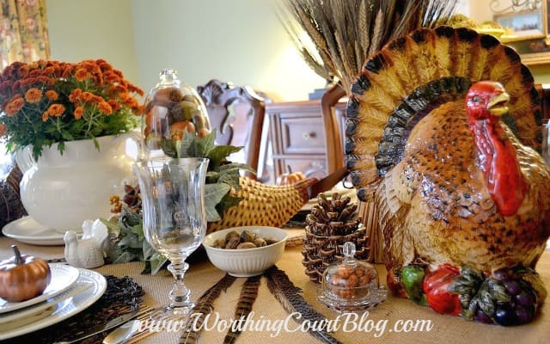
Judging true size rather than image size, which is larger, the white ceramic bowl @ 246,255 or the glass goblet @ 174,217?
I'd go with the glass goblet.
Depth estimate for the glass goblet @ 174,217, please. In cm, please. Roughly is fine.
110 cm, roughly.
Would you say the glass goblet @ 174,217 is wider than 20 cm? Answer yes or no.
No
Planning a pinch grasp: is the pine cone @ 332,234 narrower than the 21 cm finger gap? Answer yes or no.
Yes
